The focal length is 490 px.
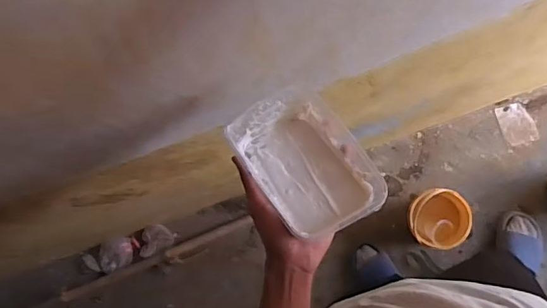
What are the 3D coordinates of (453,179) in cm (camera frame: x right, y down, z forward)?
(53.7, 7.6, 145.6)

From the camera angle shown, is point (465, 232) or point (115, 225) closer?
point (465, 232)

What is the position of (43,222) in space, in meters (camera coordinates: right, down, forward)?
(-0.559, 0.167, 1.187)

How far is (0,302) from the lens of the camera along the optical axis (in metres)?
1.53

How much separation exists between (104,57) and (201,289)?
3.982 feet

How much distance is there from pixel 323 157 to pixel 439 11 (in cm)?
24.0

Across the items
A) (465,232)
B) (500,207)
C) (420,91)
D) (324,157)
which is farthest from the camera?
(500,207)

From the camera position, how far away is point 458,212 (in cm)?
130.9

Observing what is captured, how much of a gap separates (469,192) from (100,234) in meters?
1.12

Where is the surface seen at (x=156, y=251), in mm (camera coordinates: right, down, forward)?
(-376, 315, 1573)

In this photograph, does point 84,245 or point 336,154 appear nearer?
point 336,154

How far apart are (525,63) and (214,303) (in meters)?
1.11

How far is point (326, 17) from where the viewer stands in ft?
1.77

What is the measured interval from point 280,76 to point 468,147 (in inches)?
38.98

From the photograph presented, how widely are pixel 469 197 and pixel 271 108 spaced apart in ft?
3.52

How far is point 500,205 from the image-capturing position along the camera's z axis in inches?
56.28

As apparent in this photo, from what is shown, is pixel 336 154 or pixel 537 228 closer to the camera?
pixel 336 154

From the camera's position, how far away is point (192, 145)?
2.726 ft

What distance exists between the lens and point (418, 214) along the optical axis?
4.346 ft

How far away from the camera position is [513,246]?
135.5 centimetres

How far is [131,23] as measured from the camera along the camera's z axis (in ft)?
1.38

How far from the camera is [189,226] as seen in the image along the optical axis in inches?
64.19

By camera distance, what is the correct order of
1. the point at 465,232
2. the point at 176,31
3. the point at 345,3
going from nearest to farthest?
the point at 176,31, the point at 345,3, the point at 465,232
